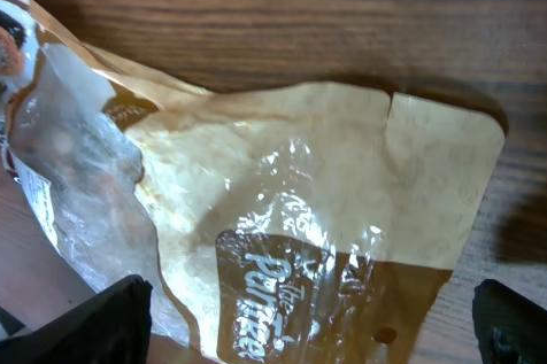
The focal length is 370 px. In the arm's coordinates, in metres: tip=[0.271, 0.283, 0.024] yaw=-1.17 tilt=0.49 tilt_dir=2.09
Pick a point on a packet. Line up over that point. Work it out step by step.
Packet: at (283, 200)
Spot straight below the gripper: (352, 252)
Offset right in the picture ≈ -0.023 m
Offset up in the picture ≈ 0.012 m
Picture right, in the arm's axes = (cos(yaw), sin(yaw)) = (cos(-1.17), sin(-1.17)) = (0.390, -0.921)
Picture up, in the arm's axes = (-sin(yaw), cos(yaw)) = (0.921, 0.390)
Move = offset right * picture right + offset up * picture up = -0.023 * (0.390, -0.921) + 0.012 * (0.921, 0.390) = (0.002, 0.026) m
New position = tip + move = (0.271, 0.283) + (0.002, 0.026) = (0.273, 0.309) m
Distance to move = sqrt(0.002^2 + 0.026^2) = 0.026 m
Already lined up (within 0.02 m)? 0.026 >= 0.02, so no
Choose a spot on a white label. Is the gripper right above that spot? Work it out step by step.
White label: at (35, 185)
Spot straight below the gripper: (352, 252)
Offset right in the picture ≈ -0.146 m
Offset up in the picture ≈ -0.012 m (as if seen from straight overhead; perspective puts the point's pixel above the landing spot)
Picture right, in the arm's axes = (cos(yaw), sin(yaw)) = (cos(-1.17), sin(-1.17)) = (0.390, -0.921)
Picture up, in the arm's axes = (-sin(yaw), cos(yaw)) = (0.921, 0.390)
Move = offset right * picture right + offset up * picture up = -0.146 * (0.390, -0.921) + (-0.012) * (0.921, 0.390) = (-0.068, 0.130) m
New position = tip + move = (0.271, 0.283) + (-0.068, 0.130) = (0.203, 0.413) m
Distance to move = sqrt((-0.068)^2 + 0.130^2) = 0.147 m
Lined up (within 0.02 m)? 0.147 >= 0.02, so no
